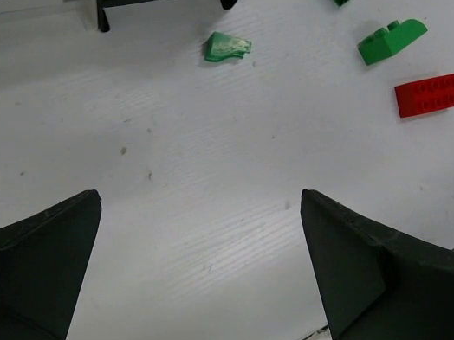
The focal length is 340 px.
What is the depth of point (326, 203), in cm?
12.1
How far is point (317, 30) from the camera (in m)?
0.303
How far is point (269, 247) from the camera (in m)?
0.287
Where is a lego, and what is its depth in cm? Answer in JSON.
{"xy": [440, 93], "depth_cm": 31.7}
